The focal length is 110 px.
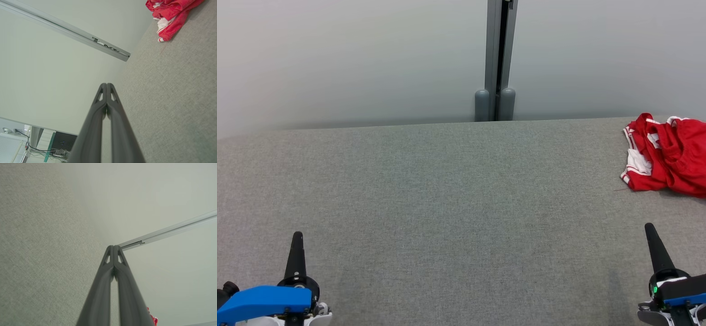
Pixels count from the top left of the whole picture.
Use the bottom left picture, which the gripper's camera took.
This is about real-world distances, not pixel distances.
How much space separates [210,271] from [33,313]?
39.43 inches

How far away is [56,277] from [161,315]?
3.954ft

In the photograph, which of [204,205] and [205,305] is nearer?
[204,205]

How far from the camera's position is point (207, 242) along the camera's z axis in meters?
0.640

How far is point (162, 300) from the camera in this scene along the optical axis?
94.2cm

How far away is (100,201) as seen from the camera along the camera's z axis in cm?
66.1

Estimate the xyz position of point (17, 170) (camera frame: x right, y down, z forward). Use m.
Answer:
(-0.164, -0.133, 0.198)

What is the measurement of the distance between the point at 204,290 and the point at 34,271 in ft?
3.626

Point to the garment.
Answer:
(154,319)

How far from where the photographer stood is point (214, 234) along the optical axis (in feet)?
1.996

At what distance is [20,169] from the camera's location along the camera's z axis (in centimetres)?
20.5

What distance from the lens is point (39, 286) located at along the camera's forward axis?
0.167 m

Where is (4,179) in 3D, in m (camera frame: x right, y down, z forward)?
(-0.162, -0.100, 0.171)

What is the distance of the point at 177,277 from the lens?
0.805 metres

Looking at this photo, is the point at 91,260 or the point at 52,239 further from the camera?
the point at 91,260

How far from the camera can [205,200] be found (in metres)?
0.542

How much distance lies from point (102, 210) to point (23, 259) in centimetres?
57.7

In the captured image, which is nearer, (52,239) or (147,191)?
(52,239)
